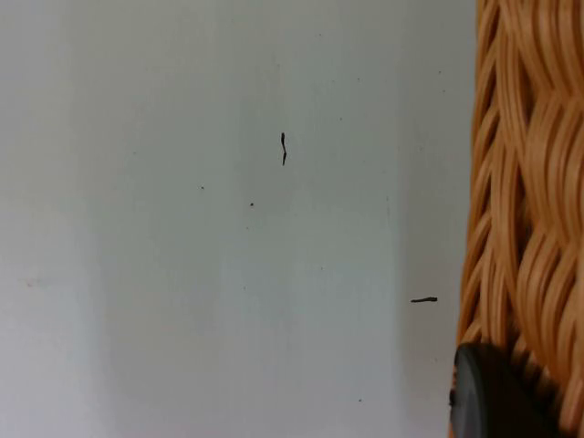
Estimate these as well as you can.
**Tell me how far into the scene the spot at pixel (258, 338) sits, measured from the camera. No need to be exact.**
24 centimetres

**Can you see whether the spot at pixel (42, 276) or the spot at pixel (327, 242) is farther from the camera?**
the spot at pixel (327, 242)

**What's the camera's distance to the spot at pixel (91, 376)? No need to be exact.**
22 centimetres

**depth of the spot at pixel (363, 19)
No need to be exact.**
23 centimetres

